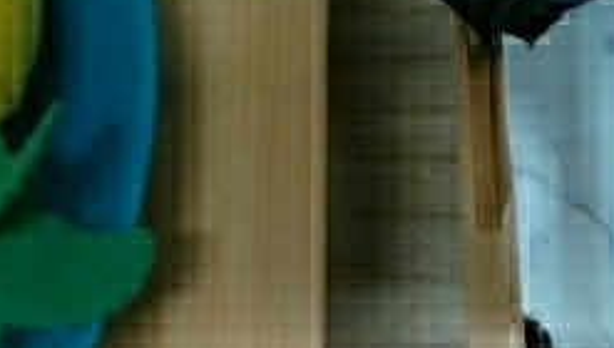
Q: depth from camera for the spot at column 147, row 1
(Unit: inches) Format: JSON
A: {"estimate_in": 6.1}
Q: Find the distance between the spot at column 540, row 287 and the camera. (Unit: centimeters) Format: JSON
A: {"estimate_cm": 26.6}
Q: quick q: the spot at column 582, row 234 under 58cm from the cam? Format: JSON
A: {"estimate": true}
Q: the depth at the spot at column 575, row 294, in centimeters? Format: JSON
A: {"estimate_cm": 26.3}
